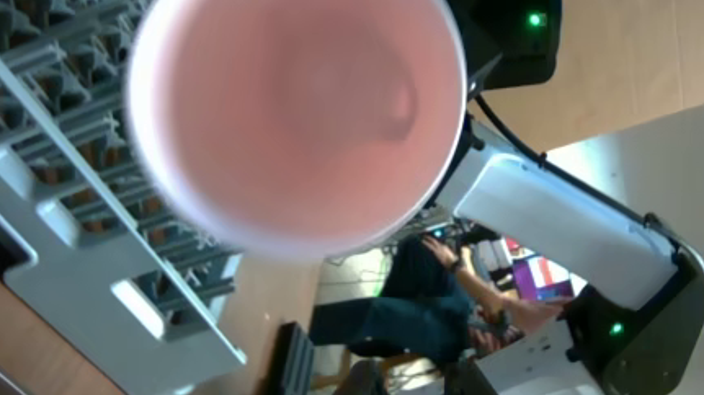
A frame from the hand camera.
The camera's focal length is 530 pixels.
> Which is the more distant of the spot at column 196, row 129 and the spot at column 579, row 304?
The spot at column 579, row 304
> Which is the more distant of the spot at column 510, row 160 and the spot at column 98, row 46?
The spot at column 98, row 46
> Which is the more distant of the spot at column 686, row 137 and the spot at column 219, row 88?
The spot at column 686, row 137
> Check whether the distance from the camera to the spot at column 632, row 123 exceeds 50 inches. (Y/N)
N
